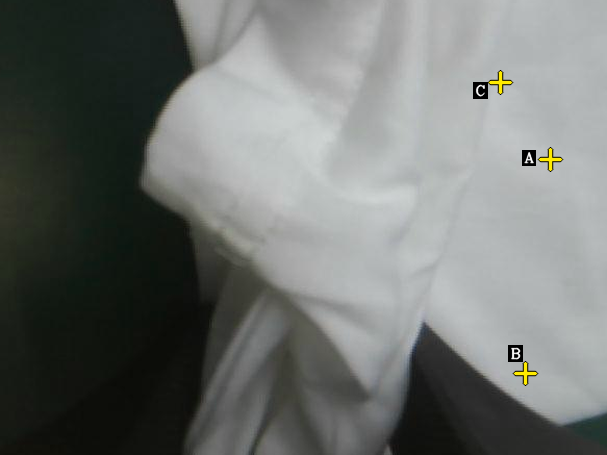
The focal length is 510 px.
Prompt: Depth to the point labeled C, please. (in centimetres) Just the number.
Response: 11.1

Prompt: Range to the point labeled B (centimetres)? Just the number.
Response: 12.8

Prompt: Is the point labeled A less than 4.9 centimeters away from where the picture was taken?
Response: No.

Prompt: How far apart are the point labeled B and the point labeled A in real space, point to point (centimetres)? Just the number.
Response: 5.2

